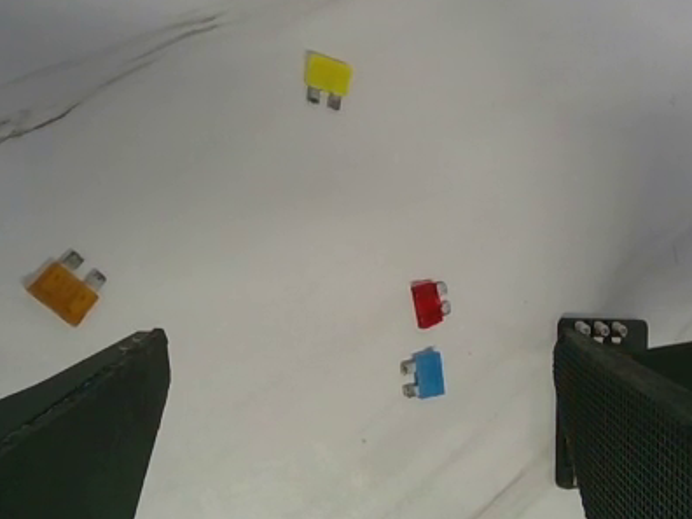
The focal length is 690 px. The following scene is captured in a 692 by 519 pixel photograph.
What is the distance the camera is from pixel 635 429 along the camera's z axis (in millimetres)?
100

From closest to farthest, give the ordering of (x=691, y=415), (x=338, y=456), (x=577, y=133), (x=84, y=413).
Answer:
(x=691, y=415) < (x=84, y=413) < (x=338, y=456) < (x=577, y=133)

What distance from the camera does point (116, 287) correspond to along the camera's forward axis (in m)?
0.231

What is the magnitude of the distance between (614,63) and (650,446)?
334 millimetres

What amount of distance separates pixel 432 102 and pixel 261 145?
89 millimetres

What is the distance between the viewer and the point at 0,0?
215 millimetres

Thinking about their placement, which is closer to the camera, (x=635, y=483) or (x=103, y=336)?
(x=635, y=483)

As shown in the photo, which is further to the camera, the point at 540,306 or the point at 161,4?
the point at 540,306

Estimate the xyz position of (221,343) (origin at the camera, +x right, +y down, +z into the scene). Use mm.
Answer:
(-45, 30, 250)

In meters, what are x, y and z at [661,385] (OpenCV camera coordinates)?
(0.049, 0.019, 0.104)

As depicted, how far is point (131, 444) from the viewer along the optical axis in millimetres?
134

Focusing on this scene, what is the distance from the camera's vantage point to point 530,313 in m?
0.335

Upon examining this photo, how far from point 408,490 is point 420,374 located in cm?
4.9

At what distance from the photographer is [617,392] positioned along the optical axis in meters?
0.107

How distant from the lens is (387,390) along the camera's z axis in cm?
28.8

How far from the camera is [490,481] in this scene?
0.317m

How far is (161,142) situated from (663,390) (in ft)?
0.618

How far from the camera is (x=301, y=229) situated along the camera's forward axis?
269 millimetres

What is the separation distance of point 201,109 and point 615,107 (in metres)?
0.244

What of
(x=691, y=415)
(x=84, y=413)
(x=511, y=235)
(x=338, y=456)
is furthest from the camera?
(x=511, y=235)

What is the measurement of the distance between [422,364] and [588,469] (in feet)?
0.560

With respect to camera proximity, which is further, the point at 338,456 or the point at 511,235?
the point at 511,235

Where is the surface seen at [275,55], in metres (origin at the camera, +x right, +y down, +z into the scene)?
(-0.027, -0.079, 0.265)
